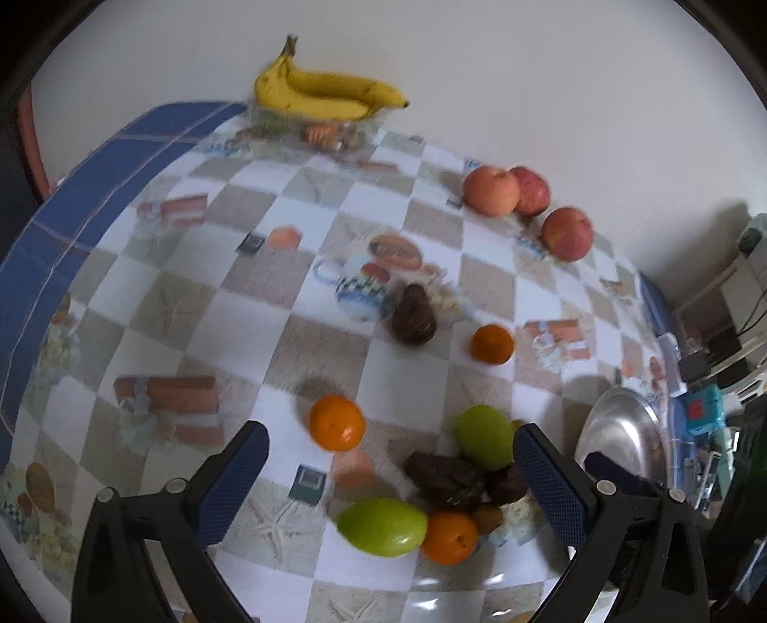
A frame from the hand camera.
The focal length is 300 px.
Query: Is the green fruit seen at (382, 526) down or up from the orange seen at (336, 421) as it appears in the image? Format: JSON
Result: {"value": "down"}
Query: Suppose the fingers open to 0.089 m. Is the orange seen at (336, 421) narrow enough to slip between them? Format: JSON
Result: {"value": true}
